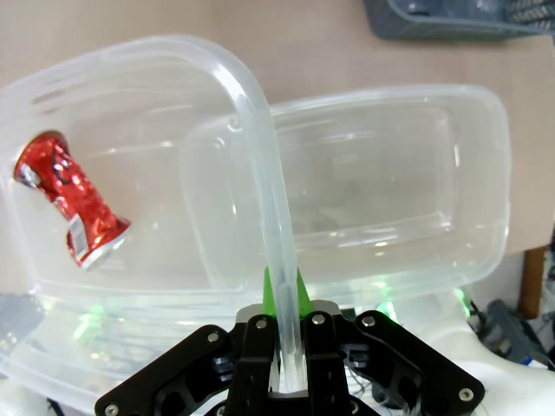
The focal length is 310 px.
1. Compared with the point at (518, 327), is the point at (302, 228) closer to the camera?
yes
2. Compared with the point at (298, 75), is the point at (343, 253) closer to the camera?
no
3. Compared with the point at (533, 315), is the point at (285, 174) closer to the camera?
yes
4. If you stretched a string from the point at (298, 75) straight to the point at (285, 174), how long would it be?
~119 millimeters
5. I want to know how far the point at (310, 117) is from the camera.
~352 millimeters
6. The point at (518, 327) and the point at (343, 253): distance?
~1501 millimeters
